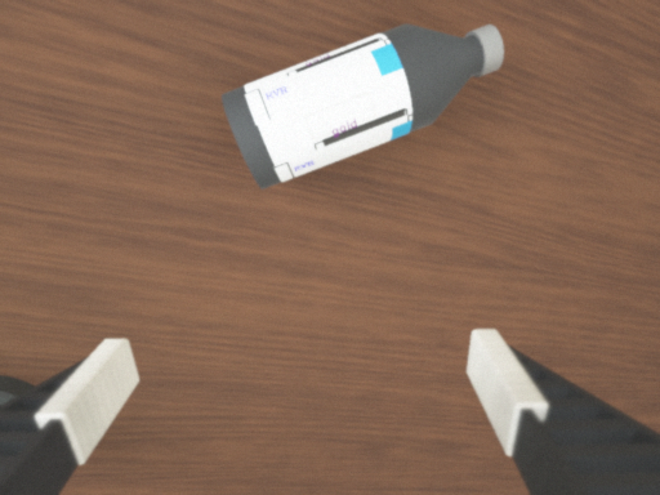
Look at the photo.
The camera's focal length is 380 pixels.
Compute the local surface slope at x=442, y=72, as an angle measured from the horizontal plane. 30 deg.
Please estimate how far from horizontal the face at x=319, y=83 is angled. 42 deg.
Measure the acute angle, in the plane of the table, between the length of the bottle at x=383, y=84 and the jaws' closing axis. 17 deg.
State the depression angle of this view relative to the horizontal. 61 deg.
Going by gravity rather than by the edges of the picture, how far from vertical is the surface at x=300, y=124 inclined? 82 deg.
